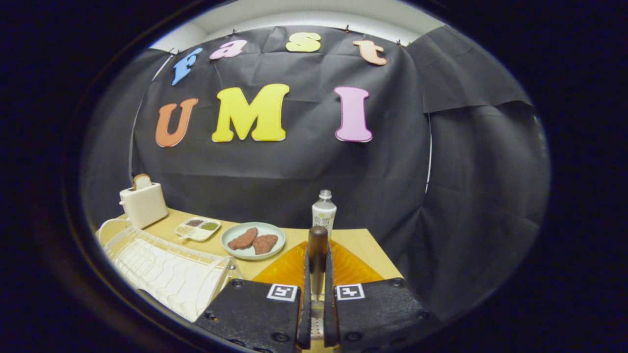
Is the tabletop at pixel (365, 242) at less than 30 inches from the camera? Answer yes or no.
Yes.

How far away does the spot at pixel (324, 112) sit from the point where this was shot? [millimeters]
612

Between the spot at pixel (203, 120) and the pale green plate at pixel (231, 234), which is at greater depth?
spot at pixel (203, 120)

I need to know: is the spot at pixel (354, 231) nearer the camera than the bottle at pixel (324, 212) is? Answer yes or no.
No.

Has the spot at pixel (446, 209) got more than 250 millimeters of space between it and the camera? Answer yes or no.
Yes.

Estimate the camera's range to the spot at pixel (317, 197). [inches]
26.1

